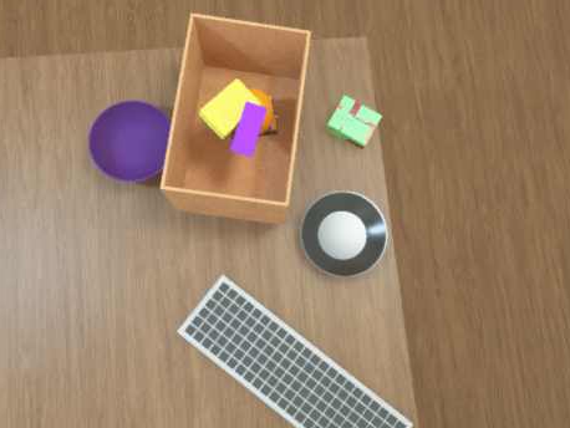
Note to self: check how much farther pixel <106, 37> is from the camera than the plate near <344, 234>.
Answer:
approx. 94 cm
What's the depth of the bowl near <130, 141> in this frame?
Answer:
approx. 95 cm
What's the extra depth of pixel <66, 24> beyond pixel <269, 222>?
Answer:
approx. 95 cm
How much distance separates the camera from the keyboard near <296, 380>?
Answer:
approx. 87 cm
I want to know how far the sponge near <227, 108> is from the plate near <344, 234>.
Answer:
approx. 32 cm
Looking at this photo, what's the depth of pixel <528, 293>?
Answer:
approx. 179 cm
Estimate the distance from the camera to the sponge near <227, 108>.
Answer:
approx. 81 cm
